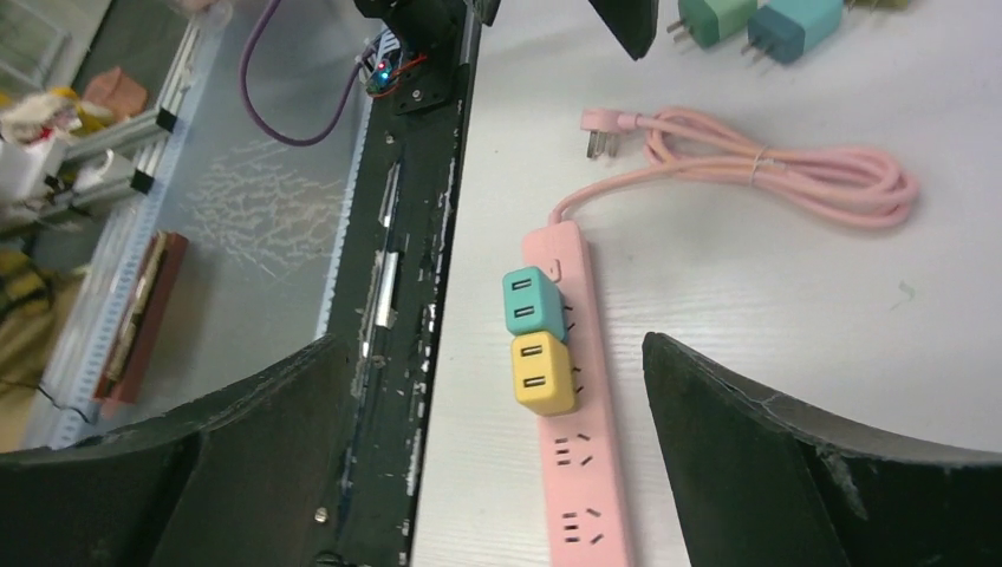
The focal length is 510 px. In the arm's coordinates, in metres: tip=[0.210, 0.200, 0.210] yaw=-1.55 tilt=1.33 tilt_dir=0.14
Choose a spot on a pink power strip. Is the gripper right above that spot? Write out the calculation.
Pink power strip: pixel (586, 508)
Going straight down, the gripper lands at: (634, 432)
Offset right in the image ≈ -0.027 m
Offset up in the image ≈ -0.044 m
Image right, in the arm's axes = (cos(yaw), sin(yaw)) = (cos(-1.55), sin(-1.55)) = (0.021, -1.000)
Image up, in the arm's axes = (-sin(yaw), cos(yaw)) = (1.000, 0.021)
Move = offset right × image right + offset up × image up = -0.027 × (0.021, -1.000) + (-0.044) × (1.000, 0.021) = (-0.045, 0.026) m
New position = tip + move = (0.210, 0.200) + (-0.045, 0.026) = (0.165, 0.226) m
Length of the move = √((-0.045)² + 0.026²) = 0.052 m
Lined up (within 0.02 m)? 0.052 ≥ 0.02, so no
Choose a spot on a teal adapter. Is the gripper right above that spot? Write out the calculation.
Teal adapter: pixel (533, 304)
Going straight down, the gripper lands at: (634, 432)
Offset right in the image ≈ -0.038 m
Offset up in the image ≈ 0.066 m
Image right, in the arm's axes = (cos(yaw), sin(yaw)) = (cos(-1.55), sin(-1.55)) = (0.021, -1.000)
Image up, in the arm's axes = (-sin(yaw), cos(yaw)) = (1.000, 0.021)
Move = offset right × image right + offset up × image up = -0.038 × (0.021, -1.000) + 0.066 × (1.000, 0.021) = (0.065, 0.039) m
New position = tip + move = (0.210, 0.200) + (0.065, 0.039) = (0.275, 0.239) m
Length of the move = √(0.065² + 0.039²) = 0.076 m
Lined up (within 0.02 m)? 0.076 ≥ 0.02, so no
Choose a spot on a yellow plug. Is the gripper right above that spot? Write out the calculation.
Yellow plug: pixel (540, 357)
Going straight down, the gripper lands at: (634, 432)
Offset right in the image ≈ -0.034 m
Offset up in the image ≈ 0.034 m
Image right, in the arm's axes = (cos(yaw), sin(yaw)) = (cos(-1.55), sin(-1.55)) = (0.021, -1.000)
Image up, in the arm's axes = (-sin(yaw), cos(yaw)) = (1.000, 0.021)
Move = offset right × image right + offset up × image up = -0.034 × (0.021, -1.000) + 0.034 × (1.000, 0.021) = (0.033, 0.035) m
New position = tip + move = (0.210, 0.200) + (0.033, 0.035) = (0.243, 0.235) m
Length of the move = √(0.033² + 0.035²) = 0.048 m
Lined up (within 0.02 m)? 0.048 ≥ 0.02, so no
